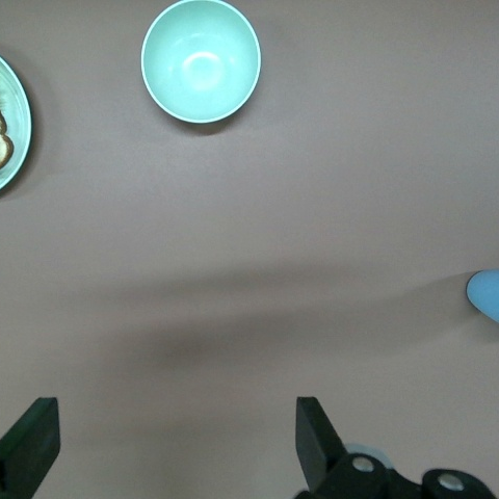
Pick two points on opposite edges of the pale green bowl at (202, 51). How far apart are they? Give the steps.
Physical span ≈ 13.5 cm
Edge pixels: (141, 61), (260, 61)
Apparent span = 260 - 141 = 119 px
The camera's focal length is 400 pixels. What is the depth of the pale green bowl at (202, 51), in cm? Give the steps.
Depth = focal length × physical span / apparent span = 400 × 13.5 / 119 = 45.4 cm
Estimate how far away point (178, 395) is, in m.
0.57
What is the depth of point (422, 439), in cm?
58.4
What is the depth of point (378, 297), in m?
0.55
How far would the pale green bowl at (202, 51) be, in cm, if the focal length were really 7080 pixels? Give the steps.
Depth = focal length × physical span / apparent span = 7080 × 13.5 / 119 = 803.2 cm
